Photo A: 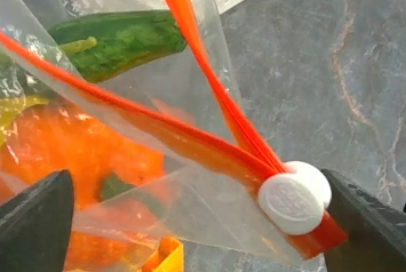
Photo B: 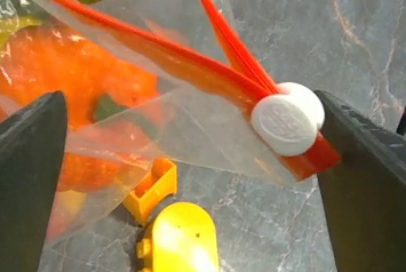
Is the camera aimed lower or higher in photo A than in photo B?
higher
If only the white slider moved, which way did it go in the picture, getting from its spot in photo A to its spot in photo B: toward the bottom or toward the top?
toward the top
